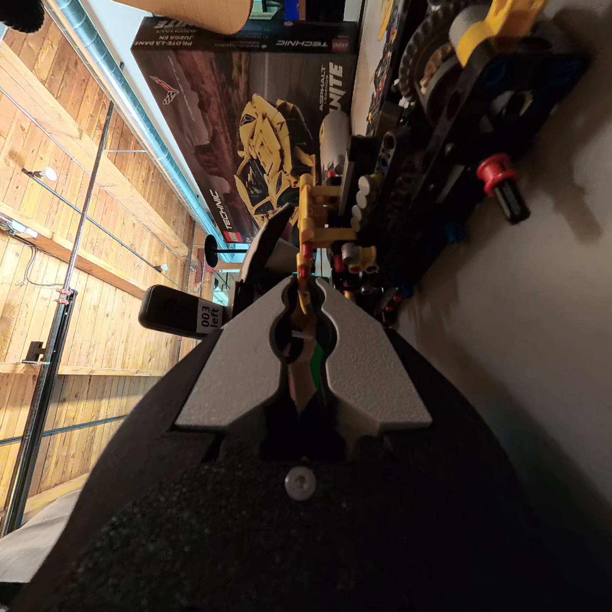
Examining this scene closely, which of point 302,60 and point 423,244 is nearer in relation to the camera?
point 423,244

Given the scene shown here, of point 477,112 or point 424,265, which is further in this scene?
point 424,265

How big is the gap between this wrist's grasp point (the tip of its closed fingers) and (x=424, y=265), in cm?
6.5

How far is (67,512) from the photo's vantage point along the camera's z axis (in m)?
0.28

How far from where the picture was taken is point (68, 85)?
9.700 ft

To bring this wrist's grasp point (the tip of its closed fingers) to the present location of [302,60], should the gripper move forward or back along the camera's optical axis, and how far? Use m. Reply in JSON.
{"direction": "forward", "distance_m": 0.145}

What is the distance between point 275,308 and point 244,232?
1.778ft

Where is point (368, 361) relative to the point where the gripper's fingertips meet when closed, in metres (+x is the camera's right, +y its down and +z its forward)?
(0.021, 0.033, -0.071)

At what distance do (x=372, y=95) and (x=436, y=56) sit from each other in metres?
0.17

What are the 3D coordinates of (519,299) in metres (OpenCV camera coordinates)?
(0.063, -0.002, 0.076)

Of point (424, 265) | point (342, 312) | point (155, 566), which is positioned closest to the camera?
point (155, 566)

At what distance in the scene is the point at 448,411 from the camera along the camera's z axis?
0.219 ft

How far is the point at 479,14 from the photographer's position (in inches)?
2.47

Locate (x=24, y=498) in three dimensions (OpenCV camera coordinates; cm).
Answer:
(-232.7, 159.1, 212.4)

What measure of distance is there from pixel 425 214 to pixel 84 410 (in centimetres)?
433.2

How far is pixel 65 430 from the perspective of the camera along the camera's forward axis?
2.83 m

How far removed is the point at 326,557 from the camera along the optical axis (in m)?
0.04

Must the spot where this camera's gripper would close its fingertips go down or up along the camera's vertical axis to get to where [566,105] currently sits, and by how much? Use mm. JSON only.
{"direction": "up", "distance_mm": 34}

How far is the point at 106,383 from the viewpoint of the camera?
3516 millimetres

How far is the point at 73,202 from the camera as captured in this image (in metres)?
3.04

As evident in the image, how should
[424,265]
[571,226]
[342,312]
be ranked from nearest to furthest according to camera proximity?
[571,226] < [342,312] < [424,265]

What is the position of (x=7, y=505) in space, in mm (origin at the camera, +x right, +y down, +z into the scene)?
(-2398, 1603, 2065)

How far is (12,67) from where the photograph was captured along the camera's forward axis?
2.15 meters

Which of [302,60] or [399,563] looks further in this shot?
[302,60]

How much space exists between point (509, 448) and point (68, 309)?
3349mm

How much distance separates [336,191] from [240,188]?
391mm

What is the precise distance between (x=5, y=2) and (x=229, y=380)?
6.199ft
